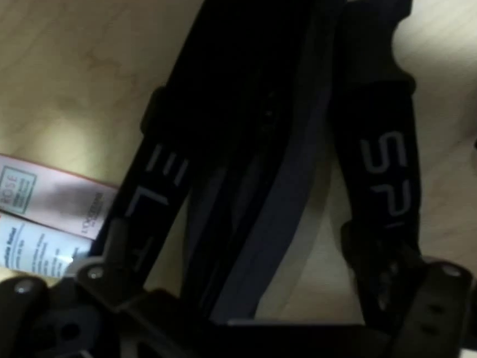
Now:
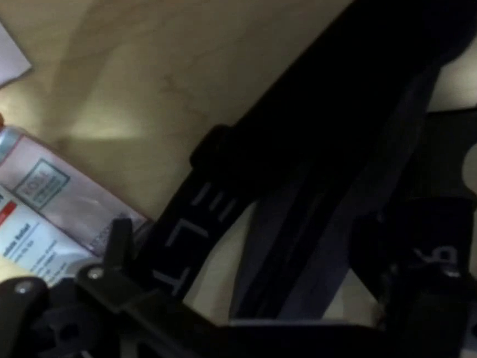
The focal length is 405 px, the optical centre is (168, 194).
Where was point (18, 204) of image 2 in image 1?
[1, 215]
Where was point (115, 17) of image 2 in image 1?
[21, 19]
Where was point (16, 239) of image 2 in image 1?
[8, 244]
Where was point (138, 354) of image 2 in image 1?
on the gripper
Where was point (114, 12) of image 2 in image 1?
[19, 15]
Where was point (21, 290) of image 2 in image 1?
on the gripper
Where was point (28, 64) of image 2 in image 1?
out of view
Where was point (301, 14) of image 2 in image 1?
out of view
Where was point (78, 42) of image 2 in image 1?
out of view
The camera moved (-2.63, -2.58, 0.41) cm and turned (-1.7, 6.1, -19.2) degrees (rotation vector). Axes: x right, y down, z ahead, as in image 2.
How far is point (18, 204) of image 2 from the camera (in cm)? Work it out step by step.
Same point in image 1: (1, 215)
Lens distortion: small
Corrected for the turn = (1, 215) rotated by (1.7, -6.1, 19.2) degrees = (-47, 138)
Disparity in y = 138 - 204 = -66 px
Pixels from centre = 138 - 194 = -56 px
Depth = (focal length * move down - pixels from centre * move ahead) / disparity = (405 * (-2.58) - (-56) * 0.41) / (-66) = (-1044.9 - (-22.96)) / (-66) = -1021.94 / (-66) = 15.5 cm
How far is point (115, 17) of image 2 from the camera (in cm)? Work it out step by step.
Same point in image 1: (21, 19)
Lens distortion: small
Corrected for the turn = (21, 19) rotated by (1.7, -6.1, 19.2) degrees = (41, -51)
Disparity in x = 41 - 115 = -74 px
Pixels from centre = 41 - 168 = -127 px
Depth = (focal length * move right - pixels from centre * move ahead) / disparity = (405 * (-2.63) - (-127) * 0.41) / (-74) = (-1065.15 - (-52.07)) / (-74) = -1013.08 / (-74) = 13.7 cm
